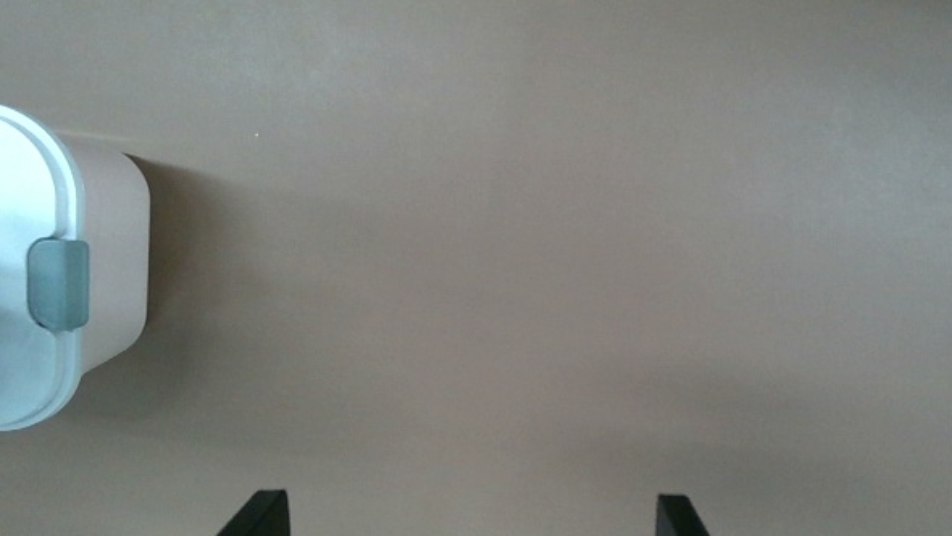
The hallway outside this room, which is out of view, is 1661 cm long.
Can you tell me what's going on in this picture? A pale plastic container with a light blue lid and a teal clasp sits at the left edge of a mostly bare, brownish-grey surface, with two dark gripper tips showing at the bottom.
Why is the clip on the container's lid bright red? The clip isn't red; it's a muted teal colour.
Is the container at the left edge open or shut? It looks shut, with its lid on.
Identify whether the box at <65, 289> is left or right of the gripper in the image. Left
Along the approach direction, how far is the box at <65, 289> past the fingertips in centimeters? 27.6 cm
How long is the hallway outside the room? The hallway is 1661 cm long.
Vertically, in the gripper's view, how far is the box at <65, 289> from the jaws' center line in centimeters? Up 2.4 cm
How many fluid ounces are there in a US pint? There are 16 US fluid ounces in a US pint.
